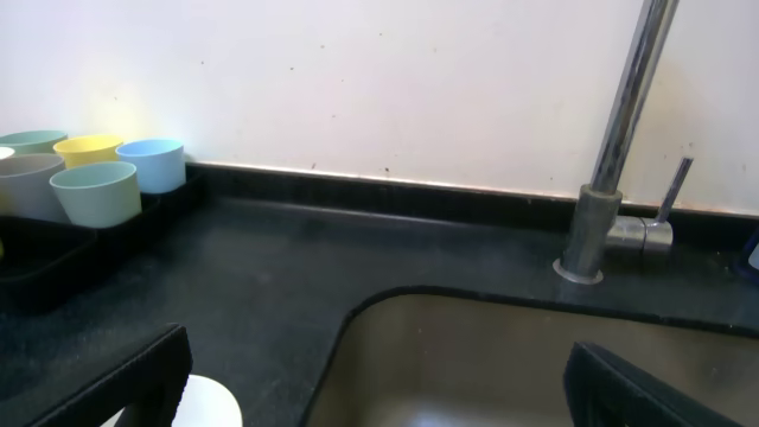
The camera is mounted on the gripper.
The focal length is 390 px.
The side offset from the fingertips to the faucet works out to 21.3 cm right.
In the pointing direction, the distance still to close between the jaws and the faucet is 25.6 cm.
